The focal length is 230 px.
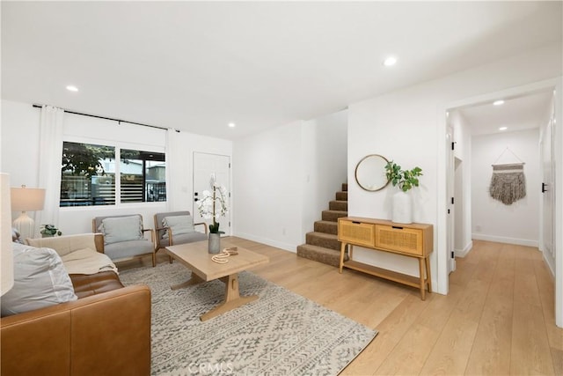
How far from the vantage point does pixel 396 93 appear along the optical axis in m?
2.95

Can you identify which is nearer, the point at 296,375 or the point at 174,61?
the point at 296,375

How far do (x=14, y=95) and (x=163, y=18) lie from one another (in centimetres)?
310

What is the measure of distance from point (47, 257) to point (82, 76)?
2.27 meters

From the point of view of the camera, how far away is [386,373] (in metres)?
1.47

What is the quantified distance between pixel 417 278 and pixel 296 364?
196cm

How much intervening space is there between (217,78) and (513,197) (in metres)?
6.08

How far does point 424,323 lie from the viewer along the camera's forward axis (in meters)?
2.00

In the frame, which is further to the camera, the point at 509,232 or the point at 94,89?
the point at 509,232

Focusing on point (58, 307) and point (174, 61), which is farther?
point (174, 61)

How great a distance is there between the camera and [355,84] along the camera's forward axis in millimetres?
2781

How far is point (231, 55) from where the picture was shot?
7.05 feet

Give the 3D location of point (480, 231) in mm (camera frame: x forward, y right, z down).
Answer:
(5105, 4506, 975)

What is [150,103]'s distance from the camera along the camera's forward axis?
3.34m

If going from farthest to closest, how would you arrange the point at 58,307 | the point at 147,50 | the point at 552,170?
the point at 552,170
the point at 147,50
the point at 58,307

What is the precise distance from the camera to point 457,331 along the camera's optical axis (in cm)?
189

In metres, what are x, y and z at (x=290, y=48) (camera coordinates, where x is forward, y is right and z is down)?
(2.05, 0.08, -1.27)

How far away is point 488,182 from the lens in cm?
502

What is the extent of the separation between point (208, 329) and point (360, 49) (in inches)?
110

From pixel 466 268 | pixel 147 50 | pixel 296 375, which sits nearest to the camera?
pixel 296 375

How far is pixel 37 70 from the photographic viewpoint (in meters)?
2.41

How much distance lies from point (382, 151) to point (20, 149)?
5.25 m

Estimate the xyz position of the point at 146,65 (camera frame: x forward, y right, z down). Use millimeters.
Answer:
(2328, -1393, -1261)
